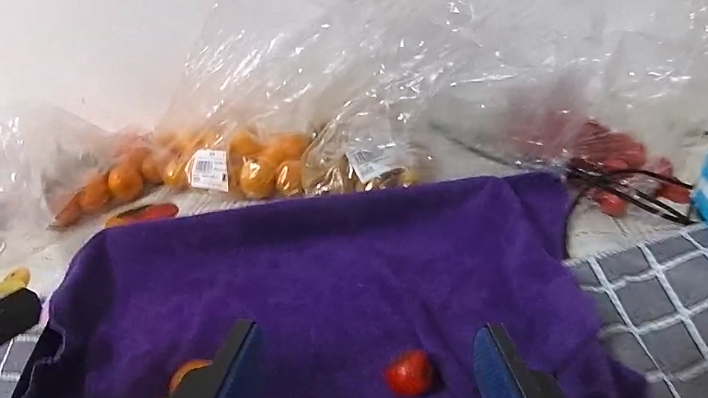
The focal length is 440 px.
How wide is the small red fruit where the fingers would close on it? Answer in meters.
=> 0.024 metres.
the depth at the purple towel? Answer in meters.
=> 0.297 metres.
